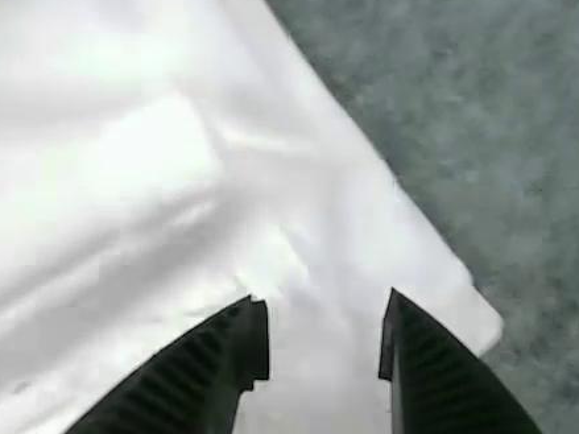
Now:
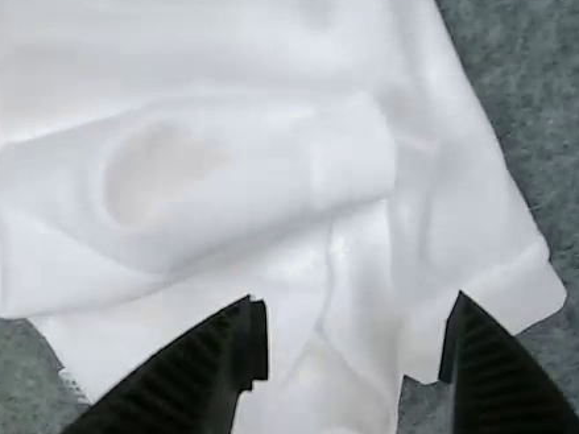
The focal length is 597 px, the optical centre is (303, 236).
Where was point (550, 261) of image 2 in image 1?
[477, 287]
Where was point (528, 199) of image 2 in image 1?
[438, 225]
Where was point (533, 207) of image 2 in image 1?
[446, 233]
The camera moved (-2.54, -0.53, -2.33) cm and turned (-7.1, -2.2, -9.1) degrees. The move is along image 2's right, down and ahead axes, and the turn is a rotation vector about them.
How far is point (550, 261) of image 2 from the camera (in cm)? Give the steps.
Match in image 1: (477, 287)
Lens distortion: small
Corrected for the turn = (477, 287) rotated by (7.1, 2.2, 9.1) degrees = (497, 242)
Parallax in x = 497 - 550 = -53 px
Pixels from centre = 497 - 303 = 194 px
Depth = (focal length * move right - pixels from centre * move ahead) / parallax = (597 * (-2.54) - 194 * (-2.33)) / (-53) = (-1516.38 - (-452.02)) / (-53) = -1064.36 / (-53) = 20.1 cm
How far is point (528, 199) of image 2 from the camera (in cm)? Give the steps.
Match in image 1: (438, 225)
Lens distortion: small
Corrected for the turn = (438, 225) rotated by (7.1, 2.2, 9.1) degrees = (469, 174)
Parallax in x = 469 - 528 = -59 px
Pixels from centre = 469 - 303 = 166 px
Depth = (focal length * move right - pixels from centre * move ahead) / parallax = (597 * (-2.54) - 166 * (-2.33)) / (-59) = (-1516.38 - (-386.78)) / (-59) = -1129.6 / (-59) = 19.1 cm
